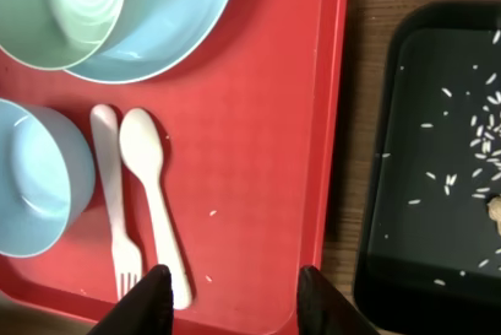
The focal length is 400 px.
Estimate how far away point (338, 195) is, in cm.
26.4
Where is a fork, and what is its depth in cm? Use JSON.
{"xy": [128, 257], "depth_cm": 31.7}
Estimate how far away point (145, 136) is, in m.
0.289
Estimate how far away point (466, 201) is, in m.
0.242
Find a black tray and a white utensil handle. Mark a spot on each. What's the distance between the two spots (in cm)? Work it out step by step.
Black tray: at (429, 241), depth ~ 25.3 cm
White utensil handle: at (168, 254), depth ~ 30.5 cm
Gap across the image ~ 17.7 cm
Depth gap = 30.5 - 25.3 = 5.2 cm
Straight-line distance = sqrt(gap across the image**2 + depth gap**2) = sqrt(17.7**2 + 5.2**2) = 18.4 cm
